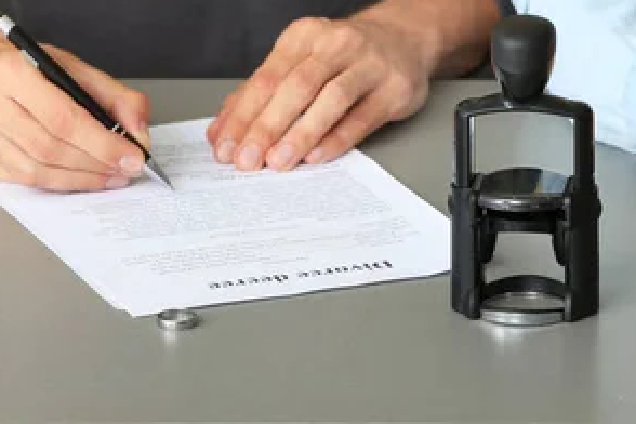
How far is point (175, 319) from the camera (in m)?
2.052
